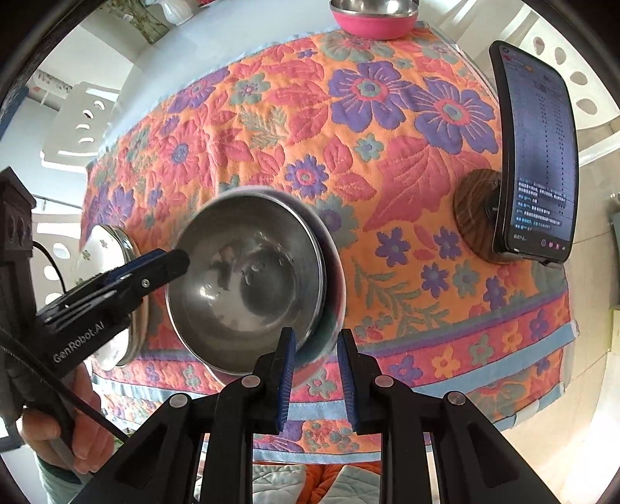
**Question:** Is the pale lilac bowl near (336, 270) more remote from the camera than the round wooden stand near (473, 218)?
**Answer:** no

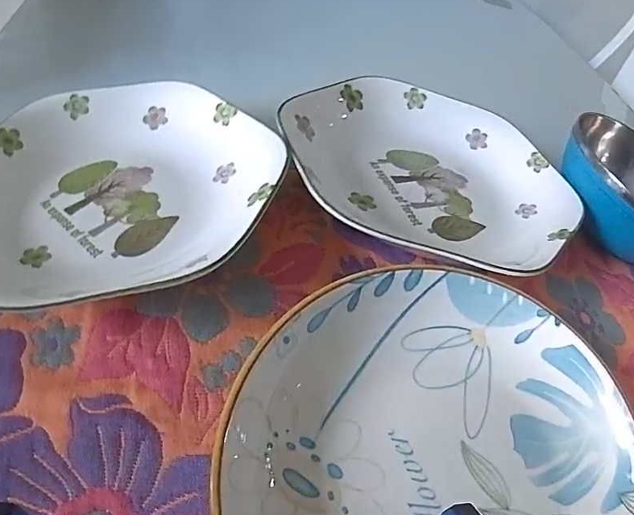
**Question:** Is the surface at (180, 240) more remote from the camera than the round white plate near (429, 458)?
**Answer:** yes

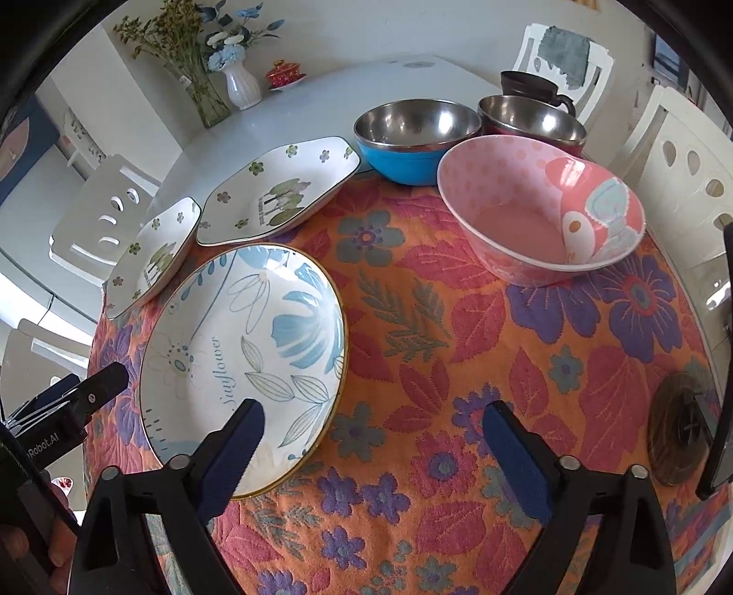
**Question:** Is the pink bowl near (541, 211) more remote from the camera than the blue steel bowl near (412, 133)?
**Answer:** no

